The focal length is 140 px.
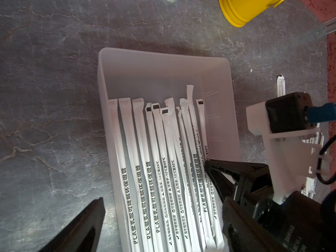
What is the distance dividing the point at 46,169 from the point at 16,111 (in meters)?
0.063

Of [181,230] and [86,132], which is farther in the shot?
[181,230]

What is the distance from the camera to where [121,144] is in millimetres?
180

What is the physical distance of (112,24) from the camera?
0.606 feet

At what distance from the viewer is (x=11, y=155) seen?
5.23 inches

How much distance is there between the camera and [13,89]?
0.136m

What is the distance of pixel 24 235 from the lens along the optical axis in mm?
135

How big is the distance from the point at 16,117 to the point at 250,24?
0.452 m

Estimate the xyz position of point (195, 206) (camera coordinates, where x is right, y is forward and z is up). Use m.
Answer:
(0.044, 0.232, -0.122)

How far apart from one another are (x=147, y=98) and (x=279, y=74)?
387mm

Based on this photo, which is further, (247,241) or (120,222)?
(120,222)

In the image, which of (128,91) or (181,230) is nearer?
(128,91)

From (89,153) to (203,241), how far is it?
0.725 feet

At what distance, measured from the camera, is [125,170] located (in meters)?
0.180

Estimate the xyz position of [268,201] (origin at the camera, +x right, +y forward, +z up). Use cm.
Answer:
(9.9, 14.6, -7.0)

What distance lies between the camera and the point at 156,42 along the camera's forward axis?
8.49 inches

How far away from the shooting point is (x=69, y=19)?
161mm
